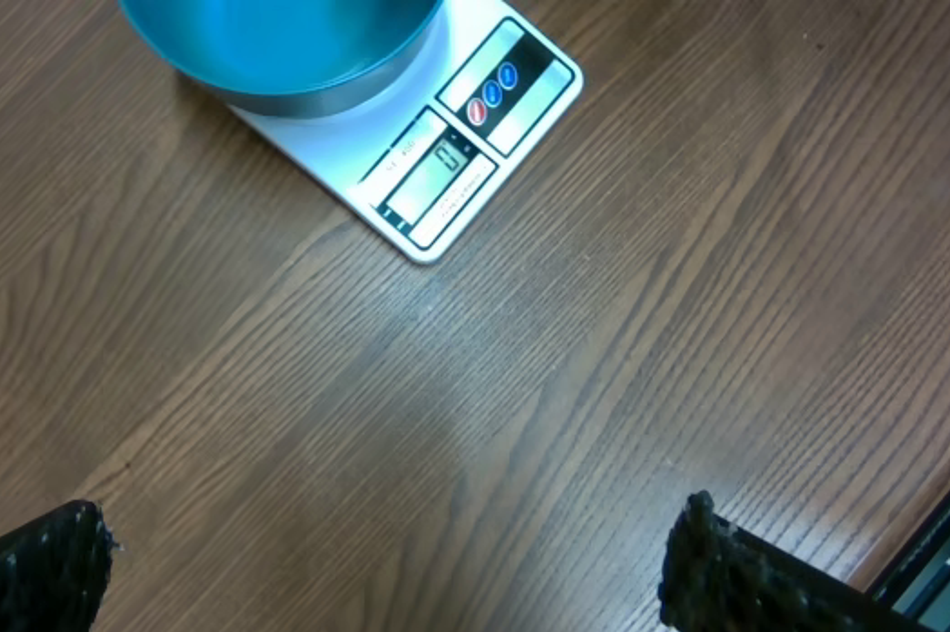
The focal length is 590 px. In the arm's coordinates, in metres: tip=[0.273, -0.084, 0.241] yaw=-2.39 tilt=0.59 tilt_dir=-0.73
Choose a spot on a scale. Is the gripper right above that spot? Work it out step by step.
Scale: pixel (416, 154)
Going straight down, the gripper lands at: (417, 442)
Gap right in the image ~ -0.001 m
Gap up in the image ~ 0.165 m
Image right, in the arm's axes = (cos(yaw), sin(yaw)) = (cos(-2.39), sin(-2.39)) = (-0.731, -0.683)
Image up, in the arm's axes = (-sin(yaw), cos(yaw)) = (0.683, -0.731)
Move = gap right * image right + gap up * image up = -0.001 * (-0.731, -0.683) + 0.165 * (0.683, -0.731) = (0.113, -0.120) m
Goal = tip + move = (0.273, -0.084) + (0.113, -0.120) = (0.386, -0.204) m
Length of the move = sqrt(0.113**2 + (-0.120)**2) = 0.165 m
Lined up (within 0.02 m)? 0.165 >= 0.02, so no
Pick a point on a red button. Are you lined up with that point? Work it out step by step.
Red button: pixel (475, 109)
Going straight down, the gripper lands at: (417, 442)
Gap right in the image ~ 0.034 m
Gap up in the image ~ 0.193 m
Image right, in the arm's axes = (cos(yaw), sin(yaw)) = (cos(-2.39), sin(-2.39)) = (-0.731, -0.683)
Image up, in the arm's axes = (-sin(yaw), cos(yaw)) = (0.683, -0.731)
Move = gap right * image right + gap up * image up = 0.034 * (-0.731, -0.683) + 0.193 * (0.683, -0.731) = (0.107, -0.164) m
Goal = tip + move = (0.273, -0.084) + (0.107, -0.164) = (0.380, -0.248) m
Length of the move = sqrt(0.107**2 + (-0.164)**2) = 0.196 m
Lined up (within 0.02 m)? 0.196 >= 0.02, so no
